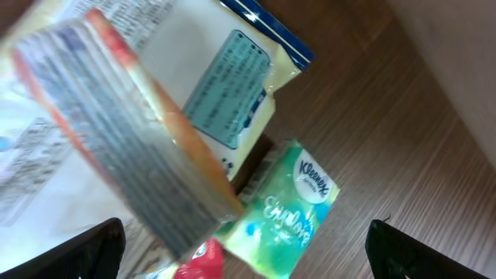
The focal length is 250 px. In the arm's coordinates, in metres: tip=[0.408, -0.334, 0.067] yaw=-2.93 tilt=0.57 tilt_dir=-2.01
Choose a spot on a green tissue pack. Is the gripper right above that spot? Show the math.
Green tissue pack: pixel (298, 209)
Going straight down, the gripper lands at: (205, 195)
Error right in the image ≈ 0.050 m
Error up in the image ≈ -0.007 m
Image right, in the arm's axes = (cos(yaw), sin(yaw)) = (cos(-2.93), sin(-2.93)) = (-0.978, -0.210)
Image up, in the arm's axes = (-sin(yaw), cos(yaw)) = (0.210, -0.978)
Move = error right × image right + error up × image up = 0.050 × (-0.978, -0.210) + (-0.007) × (0.210, -0.978) = (-0.050, -0.004) m
New position = tip + move = (0.408, -0.334) + (-0.050, -0.004) = (0.358, -0.338) m
Length of the move = √((-0.050)² + (-0.004)²) = 0.050 m
Lined up (within 0.02 m)? 0.050 ≥ 0.02, so no
